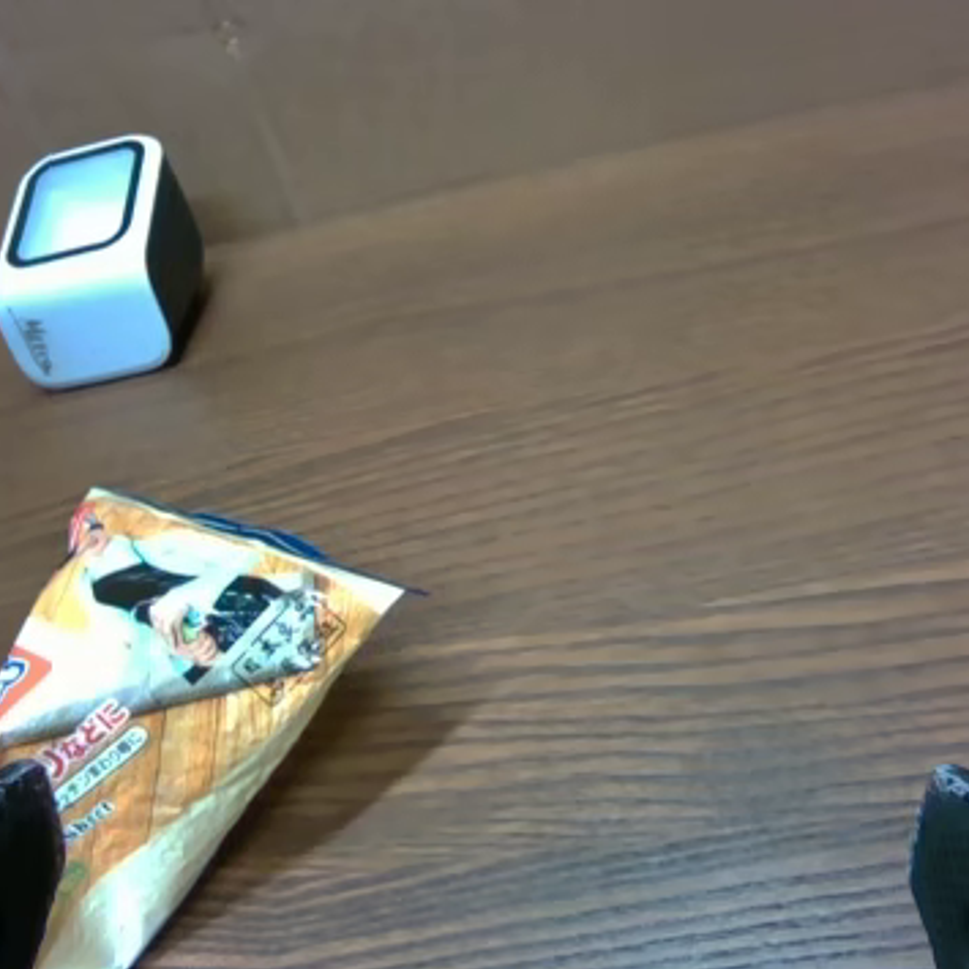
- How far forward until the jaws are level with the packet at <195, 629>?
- Around 111mm.
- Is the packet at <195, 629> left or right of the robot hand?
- Left.
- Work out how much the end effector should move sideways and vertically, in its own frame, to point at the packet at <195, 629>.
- Left: 71mm, then down: 51mm.
